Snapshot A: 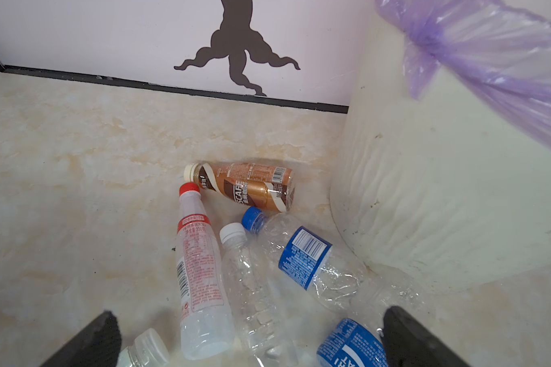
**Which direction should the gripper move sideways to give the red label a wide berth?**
Right

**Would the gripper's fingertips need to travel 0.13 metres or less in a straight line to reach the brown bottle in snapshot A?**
Nope

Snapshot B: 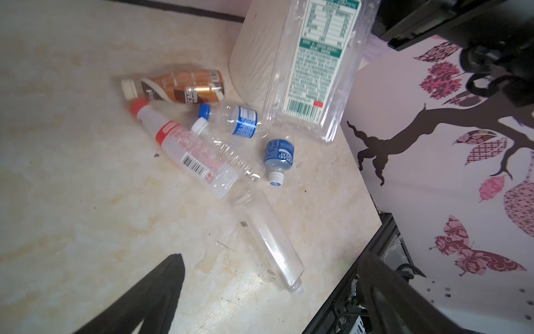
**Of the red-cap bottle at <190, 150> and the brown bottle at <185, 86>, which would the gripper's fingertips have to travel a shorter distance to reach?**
The red-cap bottle

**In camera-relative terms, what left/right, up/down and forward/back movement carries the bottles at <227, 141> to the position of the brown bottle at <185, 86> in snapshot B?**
Left: 0.057 metres, up: 0.084 metres, back: 0.076 metres

